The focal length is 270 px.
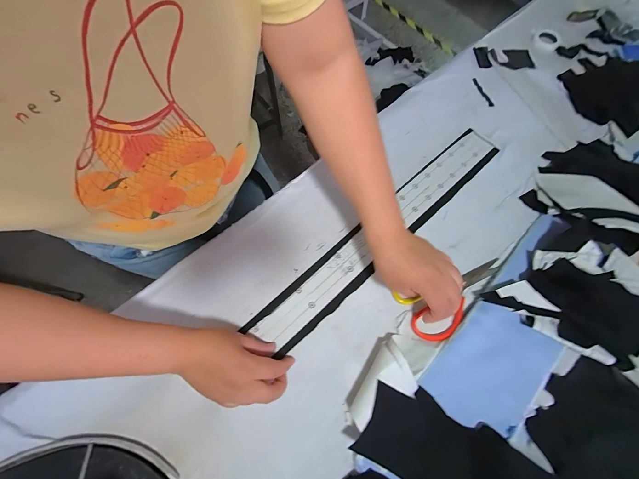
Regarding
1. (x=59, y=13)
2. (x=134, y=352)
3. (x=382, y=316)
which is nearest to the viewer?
(x=59, y=13)

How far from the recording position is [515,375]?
360 mm

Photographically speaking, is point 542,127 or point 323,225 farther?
point 542,127

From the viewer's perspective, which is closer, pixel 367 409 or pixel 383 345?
pixel 367 409

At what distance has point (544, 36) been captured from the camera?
62.5cm

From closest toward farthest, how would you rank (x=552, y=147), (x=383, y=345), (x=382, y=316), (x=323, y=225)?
(x=383, y=345) < (x=382, y=316) < (x=323, y=225) < (x=552, y=147)

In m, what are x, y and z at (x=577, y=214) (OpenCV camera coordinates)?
(0.389, -0.038, 0.412)

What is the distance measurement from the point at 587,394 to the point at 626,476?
0.089 meters

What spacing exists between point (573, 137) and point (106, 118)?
2.400ft

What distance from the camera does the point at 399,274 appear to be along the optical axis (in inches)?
12.59

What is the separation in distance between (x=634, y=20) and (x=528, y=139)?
0.465 meters

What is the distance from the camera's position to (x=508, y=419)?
1.120 ft

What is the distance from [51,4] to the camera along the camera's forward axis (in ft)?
0.449

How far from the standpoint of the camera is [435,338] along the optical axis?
386 mm

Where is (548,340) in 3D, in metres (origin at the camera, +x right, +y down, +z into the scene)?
(0.311, 0.137, 0.371)

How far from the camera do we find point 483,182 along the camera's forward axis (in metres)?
0.489

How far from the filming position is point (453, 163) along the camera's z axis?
1.635 feet

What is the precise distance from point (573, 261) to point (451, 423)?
0.935ft

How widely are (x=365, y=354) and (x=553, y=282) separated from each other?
27.3 centimetres

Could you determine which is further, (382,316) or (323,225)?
(323,225)

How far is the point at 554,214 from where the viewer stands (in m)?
0.444

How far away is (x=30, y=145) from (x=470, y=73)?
71.7 centimetres

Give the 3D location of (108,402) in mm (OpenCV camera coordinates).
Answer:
(-264, 203, 342)
